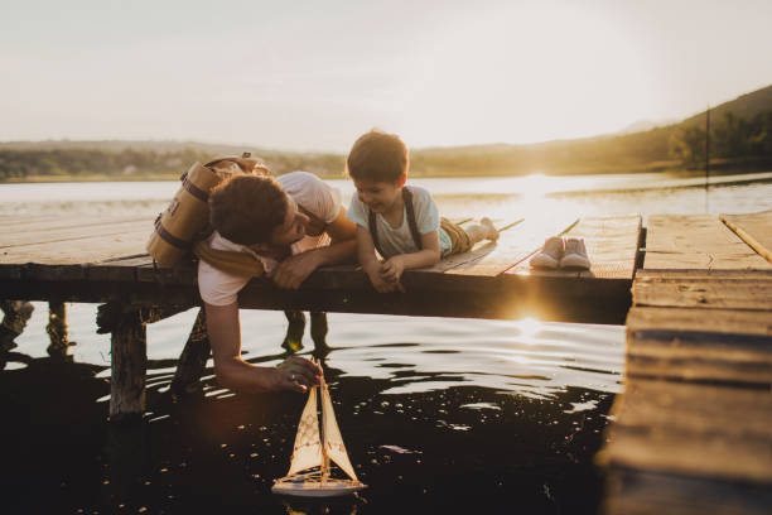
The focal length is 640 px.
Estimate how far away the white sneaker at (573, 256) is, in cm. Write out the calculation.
Edges: (574, 237), (574, 270)
Actual size parallel to the image plane ~ 21.1 cm
Size in pixels = 270 - 237 = 33 px
Distance from the camera = focal length * actual size / size in pixels = 640 * 21.1 / 33 = 409.2 cm
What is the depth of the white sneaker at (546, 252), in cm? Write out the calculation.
Edges: (531, 257), (562, 257)
Actual size parallel to the image plane ~ 20.0 cm
Size in pixels = 562 - 531 = 31 px
Distance from the camera = focal length * actual size / size in pixels = 640 * 20.0 / 31 = 412.9 cm
